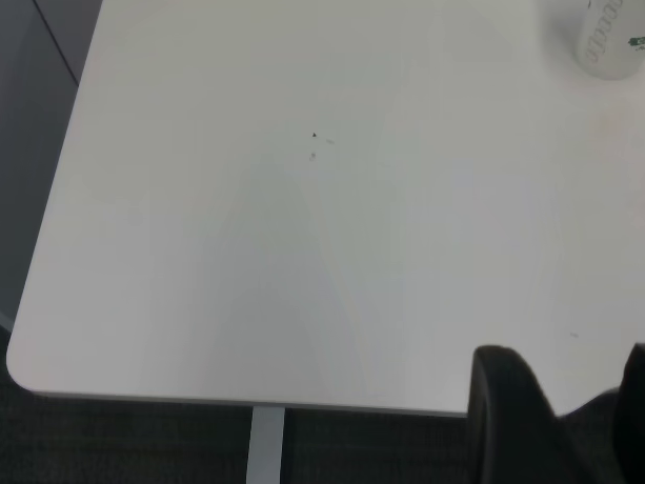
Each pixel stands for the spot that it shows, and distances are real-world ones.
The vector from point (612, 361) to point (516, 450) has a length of 430 millimetres.
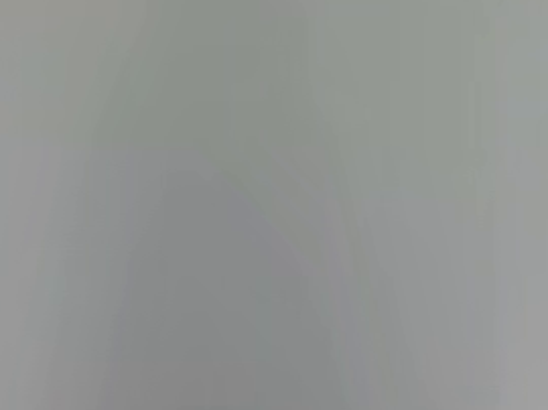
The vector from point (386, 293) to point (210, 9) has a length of 152 millimetres.
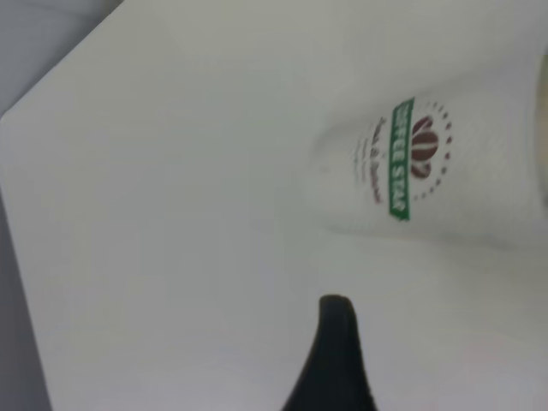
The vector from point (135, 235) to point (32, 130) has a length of 175 millimetres.
